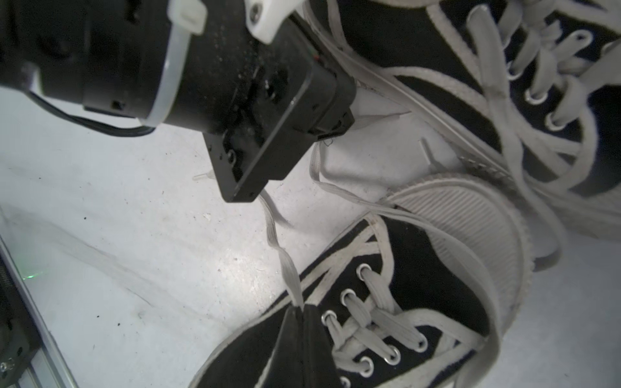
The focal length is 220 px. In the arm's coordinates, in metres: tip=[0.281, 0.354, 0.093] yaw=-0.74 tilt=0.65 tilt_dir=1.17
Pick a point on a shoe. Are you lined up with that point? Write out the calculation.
Shoe: pixel (546, 74)
Where the gripper would land, going straight down: (315, 300)
Gap right in the image: about 0.109 m
Gap up in the image: about 0.101 m
Image right, in the arm's axes = (cos(yaw), sin(yaw)) = (cos(-0.74), sin(-0.74)) = (0.738, -0.674)
Image up, in the arm's axes = (-sin(yaw), cos(yaw)) = (0.674, 0.738)
Move = gap right * image right + gap up * image up = 0.109 * (0.738, -0.674) + 0.101 * (0.674, 0.738) = (0.149, 0.001) m
Target = tip + move = (0.281, 0.354) + (0.149, 0.001) = (0.430, 0.355) m
Length of the move = sqrt(0.149^2 + 0.001^2) = 0.149 m
Lined up (within 0.02 m)? 0.149 >= 0.02, so no
